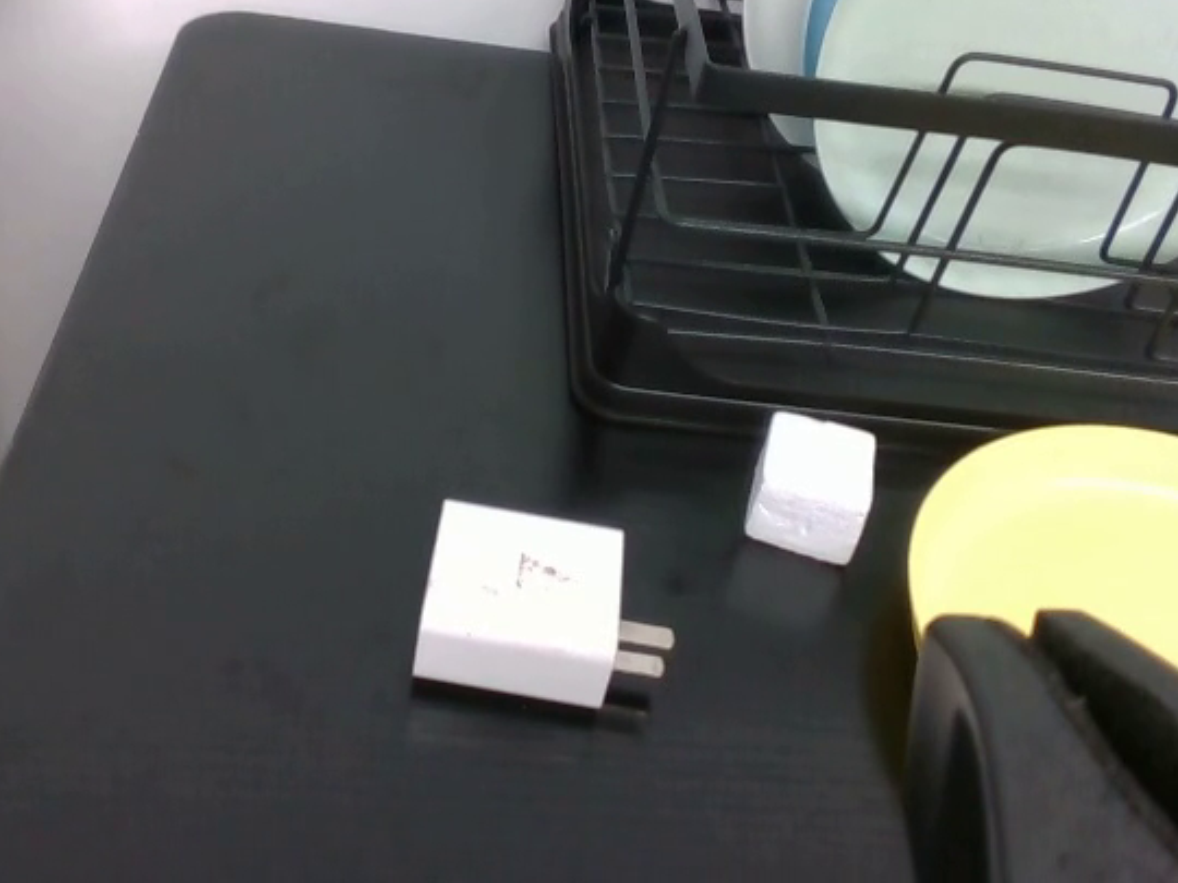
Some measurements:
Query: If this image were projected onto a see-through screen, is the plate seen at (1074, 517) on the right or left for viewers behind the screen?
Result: Left
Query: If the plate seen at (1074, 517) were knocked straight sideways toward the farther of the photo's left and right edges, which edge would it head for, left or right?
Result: Left
